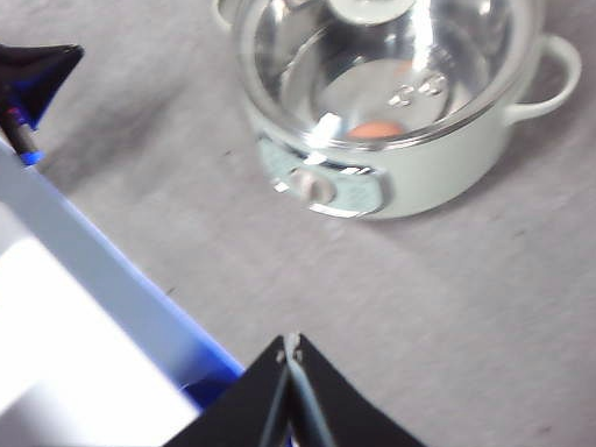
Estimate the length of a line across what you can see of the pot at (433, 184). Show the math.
Physical size ≈ 24.2 cm
Opposite edges: (246, 94), (570, 94)
Apparent size = 570 − 246 = 324 px
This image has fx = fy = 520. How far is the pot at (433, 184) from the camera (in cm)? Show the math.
Depth = focal length × physical size / apparent size = 520 × 24.2 / 324 = 38.8 cm
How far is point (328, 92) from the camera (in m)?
0.536
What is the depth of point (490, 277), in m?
0.463
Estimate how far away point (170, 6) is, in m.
0.656
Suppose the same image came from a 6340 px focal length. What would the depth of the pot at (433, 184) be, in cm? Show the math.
Depth = focal length × physical size / apparent size = 6340 × 24.2 / 324 = 473.5 cm
